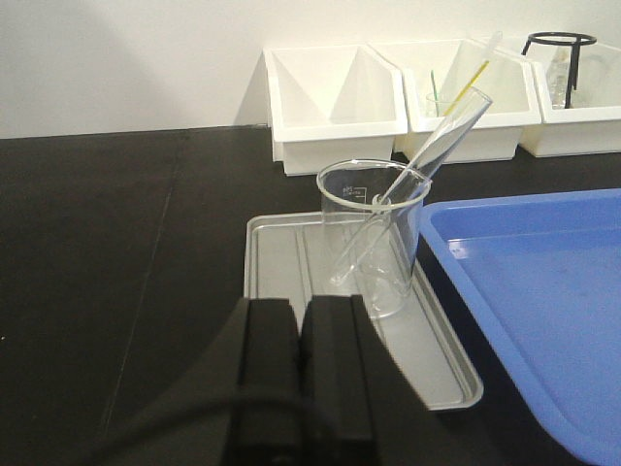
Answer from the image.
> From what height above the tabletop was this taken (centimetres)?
24.5 cm
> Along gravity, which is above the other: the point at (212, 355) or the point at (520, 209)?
the point at (212, 355)
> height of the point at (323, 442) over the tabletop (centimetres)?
18.1 cm
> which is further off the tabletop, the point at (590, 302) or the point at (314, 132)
the point at (314, 132)
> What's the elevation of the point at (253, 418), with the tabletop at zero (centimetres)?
18.1 cm
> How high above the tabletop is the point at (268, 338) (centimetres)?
17.4 cm
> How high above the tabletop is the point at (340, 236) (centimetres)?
7.0 cm
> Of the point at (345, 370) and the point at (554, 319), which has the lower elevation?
the point at (554, 319)
